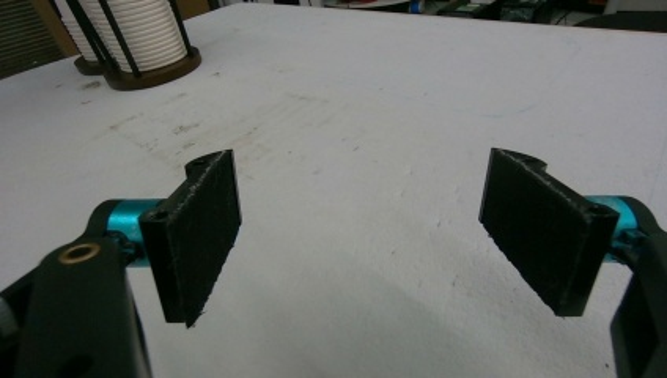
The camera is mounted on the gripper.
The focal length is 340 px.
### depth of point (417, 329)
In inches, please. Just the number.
5.0

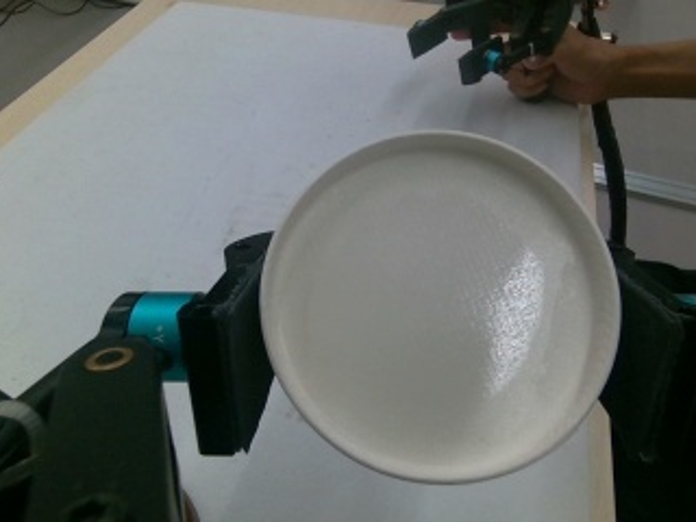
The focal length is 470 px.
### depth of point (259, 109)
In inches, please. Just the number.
18.2

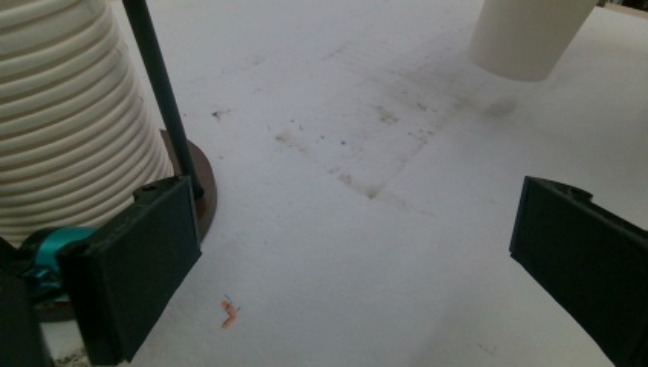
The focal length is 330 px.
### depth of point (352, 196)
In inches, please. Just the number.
7.1

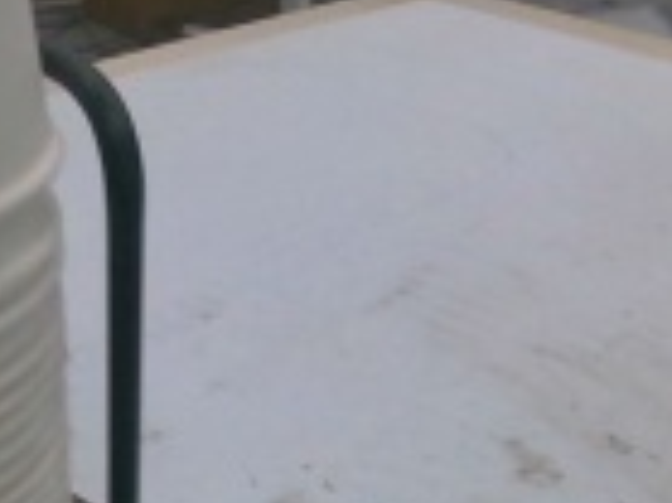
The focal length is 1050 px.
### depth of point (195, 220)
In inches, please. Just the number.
16.9

